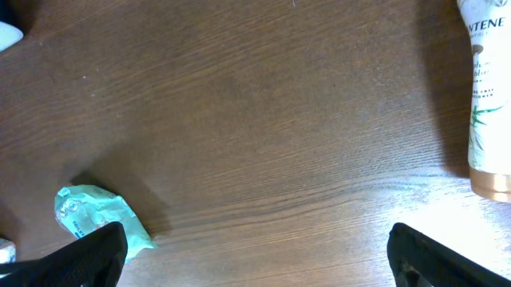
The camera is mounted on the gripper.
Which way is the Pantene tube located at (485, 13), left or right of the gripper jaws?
right

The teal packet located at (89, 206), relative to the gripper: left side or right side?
left

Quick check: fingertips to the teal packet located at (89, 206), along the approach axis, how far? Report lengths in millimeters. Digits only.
157

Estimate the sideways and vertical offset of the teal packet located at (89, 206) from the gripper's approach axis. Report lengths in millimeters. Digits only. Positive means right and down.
(-183, 112)

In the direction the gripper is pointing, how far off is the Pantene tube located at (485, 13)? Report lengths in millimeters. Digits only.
140

